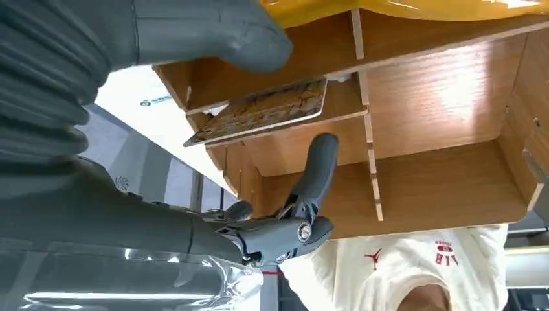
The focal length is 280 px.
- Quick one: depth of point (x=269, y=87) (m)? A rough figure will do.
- Approx. 0.14 metres
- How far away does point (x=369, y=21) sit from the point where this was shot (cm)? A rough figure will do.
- Approx. 14 centimetres
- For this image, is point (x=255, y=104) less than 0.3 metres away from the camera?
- Yes
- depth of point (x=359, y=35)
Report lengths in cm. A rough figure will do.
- Approx. 12 centimetres
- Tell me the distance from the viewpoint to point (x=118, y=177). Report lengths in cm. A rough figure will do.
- Approx. 116 centimetres
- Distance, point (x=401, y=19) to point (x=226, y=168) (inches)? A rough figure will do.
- Approx. 5 inches
